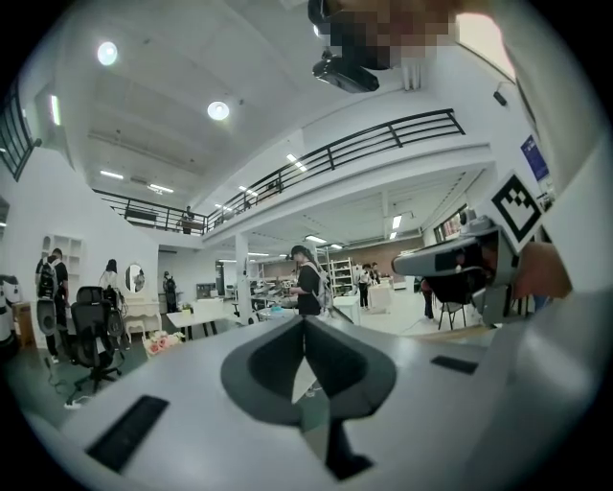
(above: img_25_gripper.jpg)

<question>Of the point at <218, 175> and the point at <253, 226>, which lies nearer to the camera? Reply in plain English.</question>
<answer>Depth-wise, of the point at <218, 175> and the point at <253, 226>, the nearer is the point at <253, 226>.</answer>
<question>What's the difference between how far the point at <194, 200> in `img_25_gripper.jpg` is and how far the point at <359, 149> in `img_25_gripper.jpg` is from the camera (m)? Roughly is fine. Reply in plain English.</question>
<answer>The additional distance from the camera to the point at <194, 200> in `img_25_gripper.jpg`, beyond the point at <359, 149> in `img_25_gripper.jpg`, is 3.7 meters.</answer>
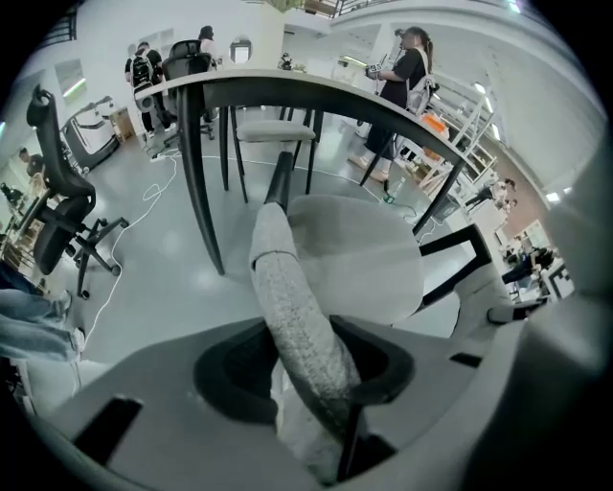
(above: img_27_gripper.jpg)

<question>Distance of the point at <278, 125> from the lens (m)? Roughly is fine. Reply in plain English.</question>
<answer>In this image, the depth of the point at <278, 125> is roughly 0.7 meters.</answer>
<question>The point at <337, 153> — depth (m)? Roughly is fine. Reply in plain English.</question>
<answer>Measured from the camera, the point at <337, 153> is 1.6 meters away.</answer>
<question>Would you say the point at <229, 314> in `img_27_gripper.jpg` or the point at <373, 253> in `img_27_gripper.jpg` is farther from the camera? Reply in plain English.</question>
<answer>As for the point at <229, 314> in `img_27_gripper.jpg` and the point at <373, 253> in `img_27_gripper.jpg`, the farther away is the point at <229, 314> in `img_27_gripper.jpg`.</answer>
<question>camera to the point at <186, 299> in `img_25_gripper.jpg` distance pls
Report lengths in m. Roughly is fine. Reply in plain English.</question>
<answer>The image puts the point at <186, 299> in `img_25_gripper.jpg` at a depth of 4.6 meters.</answer>
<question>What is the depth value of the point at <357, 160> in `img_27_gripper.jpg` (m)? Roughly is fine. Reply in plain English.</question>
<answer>From the lens, the point at <357, 160> in `img_27_gripper.jpg` is about 1.6 meters away.</answer>
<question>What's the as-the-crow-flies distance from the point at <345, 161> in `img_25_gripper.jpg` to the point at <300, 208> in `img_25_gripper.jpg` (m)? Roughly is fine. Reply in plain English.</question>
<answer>Taking depth into account, the point at <345, 161> in `img_25_gripper.jpg` and the point at <300, 208> in `img_25_gripper.jpg` are 1.3 meters apart.</answer>
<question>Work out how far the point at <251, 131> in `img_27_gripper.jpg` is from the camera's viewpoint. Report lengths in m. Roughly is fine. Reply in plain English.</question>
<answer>From where the picture was taken, the point at <251, 131> in `img_27_gripper.jpg` is about 0.6 meters away.</answer>
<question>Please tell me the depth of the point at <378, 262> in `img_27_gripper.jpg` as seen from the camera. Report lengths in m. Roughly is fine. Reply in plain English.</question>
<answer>From where the picture was taken, the point at <378, 262> in `img_27_gripper.jpg` is about 0.3 meters away.</answer>
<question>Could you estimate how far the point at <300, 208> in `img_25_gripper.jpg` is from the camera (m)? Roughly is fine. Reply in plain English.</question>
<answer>The point at <300, 208> in `img_25_gripper.jpg` lies at roughly 2.6 meters from the camera.</answer>
